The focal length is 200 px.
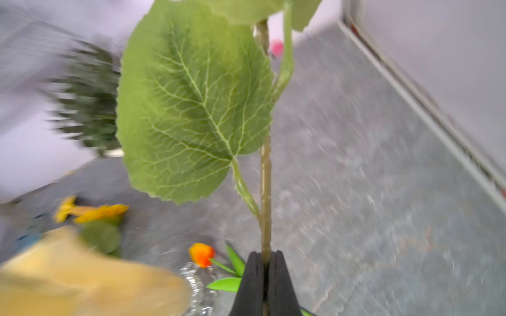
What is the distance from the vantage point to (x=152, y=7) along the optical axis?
0.240ft

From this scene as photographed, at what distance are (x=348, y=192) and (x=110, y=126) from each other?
39.1 centimetres

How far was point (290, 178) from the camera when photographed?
1.166 ft

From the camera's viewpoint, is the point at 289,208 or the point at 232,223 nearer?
the point at 289,208

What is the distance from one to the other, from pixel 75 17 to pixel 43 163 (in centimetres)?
44.1

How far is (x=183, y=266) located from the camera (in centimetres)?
37.3

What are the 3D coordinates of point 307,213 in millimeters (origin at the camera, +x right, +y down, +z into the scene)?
(91, 85, 323)

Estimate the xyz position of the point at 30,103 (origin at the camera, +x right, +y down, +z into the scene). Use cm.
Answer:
(-48.0, -10.9, 44.8)

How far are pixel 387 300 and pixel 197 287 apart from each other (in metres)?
0.29

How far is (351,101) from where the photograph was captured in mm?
366

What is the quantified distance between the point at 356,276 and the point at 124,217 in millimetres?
489

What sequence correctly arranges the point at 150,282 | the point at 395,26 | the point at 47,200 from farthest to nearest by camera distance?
the point at 47,200 → the point at 395,26 → the point at 150,282

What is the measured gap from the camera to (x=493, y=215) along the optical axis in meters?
0.24

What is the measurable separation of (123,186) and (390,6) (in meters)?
0.71

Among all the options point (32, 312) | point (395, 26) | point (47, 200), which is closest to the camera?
point (32, 312)

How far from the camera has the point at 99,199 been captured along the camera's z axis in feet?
1.76

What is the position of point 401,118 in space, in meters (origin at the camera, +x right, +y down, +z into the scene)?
(0.253, -0.063, 0.320)

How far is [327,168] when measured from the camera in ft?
1.11

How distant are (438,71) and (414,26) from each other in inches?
3.56

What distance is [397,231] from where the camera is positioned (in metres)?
0.27

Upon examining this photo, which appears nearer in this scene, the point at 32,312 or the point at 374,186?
the point at 32,312

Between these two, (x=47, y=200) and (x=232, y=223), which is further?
(x=47, y=200)

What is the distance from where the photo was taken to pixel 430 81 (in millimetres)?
340
